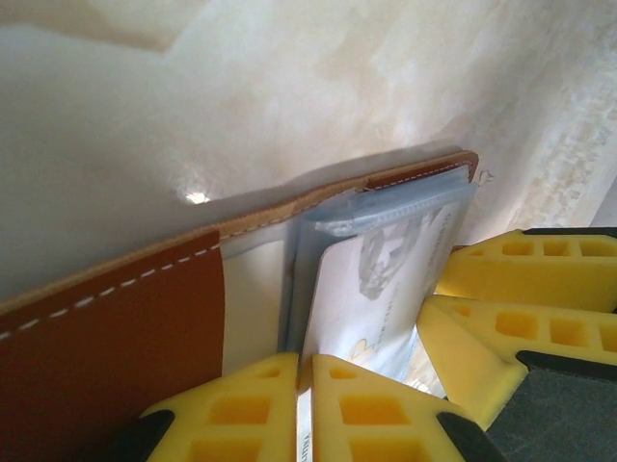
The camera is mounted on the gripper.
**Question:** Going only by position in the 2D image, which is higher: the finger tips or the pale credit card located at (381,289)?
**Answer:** the pale credit card located at (381,289)

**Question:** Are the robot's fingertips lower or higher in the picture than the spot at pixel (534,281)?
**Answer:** lower

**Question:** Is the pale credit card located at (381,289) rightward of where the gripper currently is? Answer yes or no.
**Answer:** yes

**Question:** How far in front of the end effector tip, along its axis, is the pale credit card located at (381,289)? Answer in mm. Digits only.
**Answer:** 13

